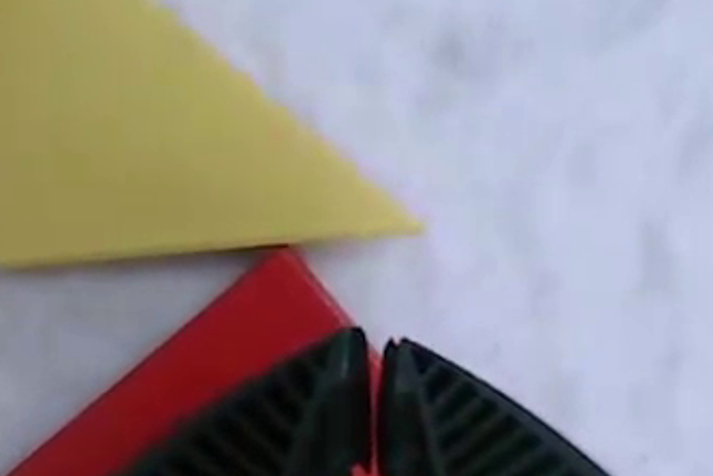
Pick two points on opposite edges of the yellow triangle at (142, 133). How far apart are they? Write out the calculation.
True size ≈ 4.4 cm
Opposite edges: (33, 263), (212, 51)
Apparent size = √((212 − 33)² + (263 − 51)²) = 277 px
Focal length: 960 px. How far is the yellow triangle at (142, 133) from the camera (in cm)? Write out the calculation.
Distance from the camera = focal length × true size / apparent size = 960 × 4.4 / 277 = 15.2 cm
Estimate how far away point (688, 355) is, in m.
0.159
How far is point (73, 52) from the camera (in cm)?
15.5
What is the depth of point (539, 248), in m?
0.160
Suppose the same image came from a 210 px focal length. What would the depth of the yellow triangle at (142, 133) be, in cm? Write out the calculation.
Distance from the camera = focal length × true size / apparent size = 210 × 4.4 / 277 = 3.3 cm
